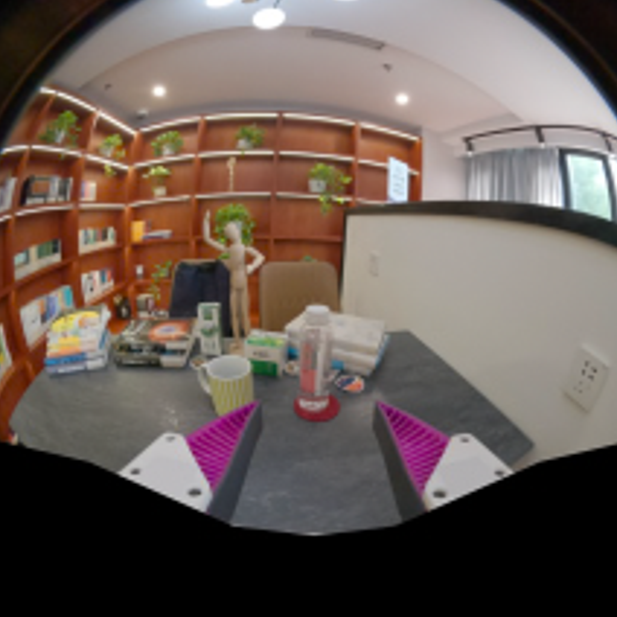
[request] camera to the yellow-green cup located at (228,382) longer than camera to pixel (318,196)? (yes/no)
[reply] no
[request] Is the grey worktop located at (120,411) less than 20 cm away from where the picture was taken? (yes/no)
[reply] no
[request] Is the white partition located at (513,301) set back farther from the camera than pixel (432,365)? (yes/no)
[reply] no
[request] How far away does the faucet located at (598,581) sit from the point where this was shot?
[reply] I don't see a faucet.
